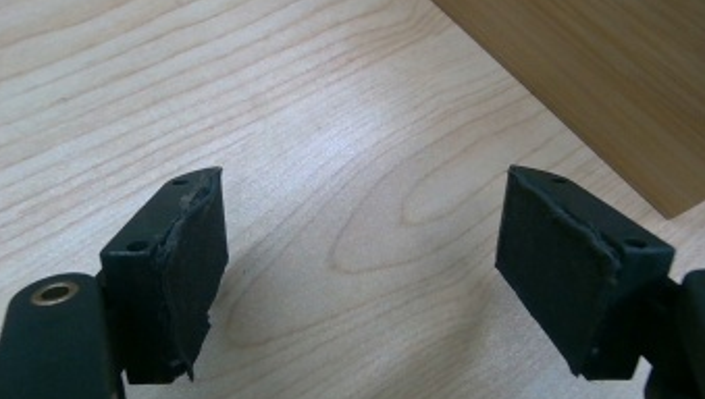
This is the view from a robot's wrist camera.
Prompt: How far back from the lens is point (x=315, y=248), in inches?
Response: roughly 4.4 inches

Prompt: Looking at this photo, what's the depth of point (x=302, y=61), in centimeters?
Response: roughly 13.7 centimeters

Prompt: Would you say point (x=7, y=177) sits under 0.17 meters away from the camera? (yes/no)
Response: yes

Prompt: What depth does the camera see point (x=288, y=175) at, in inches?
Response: roughly 4.7 inches

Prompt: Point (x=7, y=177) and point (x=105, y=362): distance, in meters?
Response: roughly 0.090 meters

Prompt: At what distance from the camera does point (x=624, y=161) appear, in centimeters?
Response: roughly 12.3 centimeters

